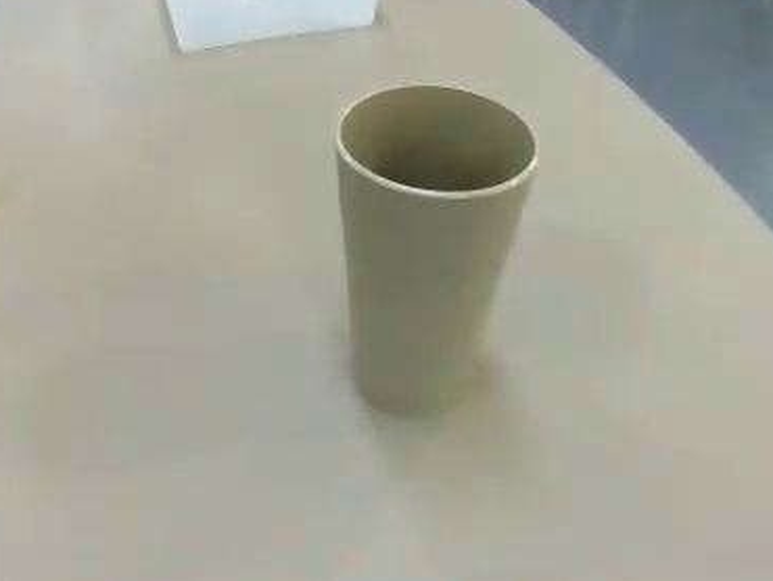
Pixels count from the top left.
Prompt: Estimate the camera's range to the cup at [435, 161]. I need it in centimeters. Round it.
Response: Roughly 35 centimeters

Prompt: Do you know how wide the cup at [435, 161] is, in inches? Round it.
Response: Roughly 3 inches

